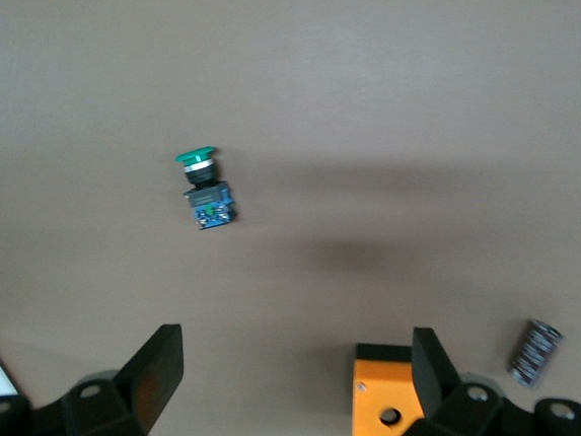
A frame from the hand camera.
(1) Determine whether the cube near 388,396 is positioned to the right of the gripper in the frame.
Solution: yes
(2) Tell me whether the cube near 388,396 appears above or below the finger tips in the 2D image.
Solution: below
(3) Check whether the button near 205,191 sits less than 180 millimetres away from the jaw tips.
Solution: no
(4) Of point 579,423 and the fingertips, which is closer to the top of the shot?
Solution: the fingertips
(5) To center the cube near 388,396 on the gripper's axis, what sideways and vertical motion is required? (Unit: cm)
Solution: 7.2 to the right, 15.7 down
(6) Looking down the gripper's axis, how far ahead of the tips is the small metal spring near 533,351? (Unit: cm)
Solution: 21.3
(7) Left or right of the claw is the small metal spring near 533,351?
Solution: right
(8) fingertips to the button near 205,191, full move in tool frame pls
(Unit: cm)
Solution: 10.6 to the left, 3.7 up, 22.6 forward
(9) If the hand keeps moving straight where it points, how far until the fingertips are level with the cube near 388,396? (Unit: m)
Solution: 0.192
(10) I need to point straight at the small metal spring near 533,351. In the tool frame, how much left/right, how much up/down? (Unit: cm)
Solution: 22.1 to the right, 12.5 down
